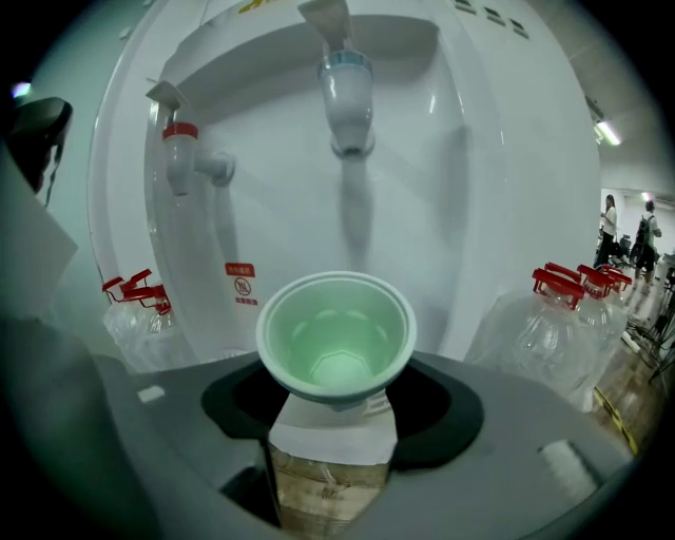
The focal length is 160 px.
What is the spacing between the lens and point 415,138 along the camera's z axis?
0.08 m

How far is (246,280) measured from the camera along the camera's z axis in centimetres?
14.1

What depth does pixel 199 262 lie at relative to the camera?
0.458ft

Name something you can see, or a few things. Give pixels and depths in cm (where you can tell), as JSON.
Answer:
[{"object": "blue tap", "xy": [345, 99]}, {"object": "green cup", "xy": [335, 339], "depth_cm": 9.4}]

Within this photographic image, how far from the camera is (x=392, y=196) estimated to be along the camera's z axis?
105 mm

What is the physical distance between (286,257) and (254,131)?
0.11 meters

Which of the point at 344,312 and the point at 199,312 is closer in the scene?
the point at 344,312

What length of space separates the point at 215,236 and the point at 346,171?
0.13 m

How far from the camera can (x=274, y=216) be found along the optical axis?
0.12m

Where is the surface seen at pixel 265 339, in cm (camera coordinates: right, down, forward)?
(-3.2, 3.1, 6.4)

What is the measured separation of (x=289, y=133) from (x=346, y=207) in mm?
72

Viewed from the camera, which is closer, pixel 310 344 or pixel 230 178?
pixel 310 344

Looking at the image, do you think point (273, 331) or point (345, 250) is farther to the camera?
point (345, 250)

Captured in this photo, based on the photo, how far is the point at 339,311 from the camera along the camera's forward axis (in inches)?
3.66

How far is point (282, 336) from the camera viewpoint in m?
0.07

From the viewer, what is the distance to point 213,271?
0.14m

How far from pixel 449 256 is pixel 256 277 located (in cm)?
17.0

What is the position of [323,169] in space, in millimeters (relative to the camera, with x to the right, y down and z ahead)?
(-10, -72, 104)
